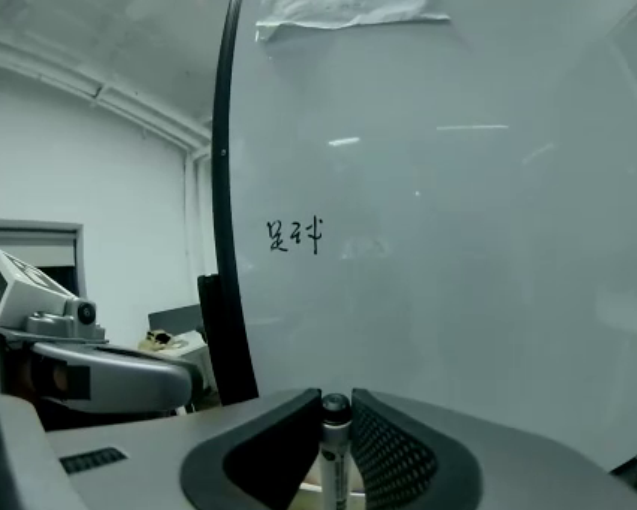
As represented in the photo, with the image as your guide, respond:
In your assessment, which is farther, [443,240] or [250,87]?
[250,87]

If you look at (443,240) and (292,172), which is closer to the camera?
(443,240)

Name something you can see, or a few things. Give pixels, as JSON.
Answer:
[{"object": "black marker", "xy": [337, 489]}]

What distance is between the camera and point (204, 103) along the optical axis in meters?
2.52

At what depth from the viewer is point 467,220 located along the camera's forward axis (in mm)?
149

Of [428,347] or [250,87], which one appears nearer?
[428,347]

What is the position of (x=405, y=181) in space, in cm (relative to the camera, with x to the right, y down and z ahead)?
(6.6, -5.7, 16.3)

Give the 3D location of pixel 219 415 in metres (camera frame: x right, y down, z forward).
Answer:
(-0.036, 0.054, 0.064)

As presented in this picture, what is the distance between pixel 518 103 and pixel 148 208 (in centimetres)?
269.3

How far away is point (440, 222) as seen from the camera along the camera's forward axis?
15.5 centimetres

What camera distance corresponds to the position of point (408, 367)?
155 mm

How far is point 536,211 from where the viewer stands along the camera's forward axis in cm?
13.2

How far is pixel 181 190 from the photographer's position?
2.44 meters

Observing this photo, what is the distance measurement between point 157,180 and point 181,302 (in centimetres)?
132.4

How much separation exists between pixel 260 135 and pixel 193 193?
9.258ft

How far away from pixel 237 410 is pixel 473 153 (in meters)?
0.22

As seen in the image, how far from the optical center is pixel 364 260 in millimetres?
170

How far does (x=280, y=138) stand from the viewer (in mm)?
194
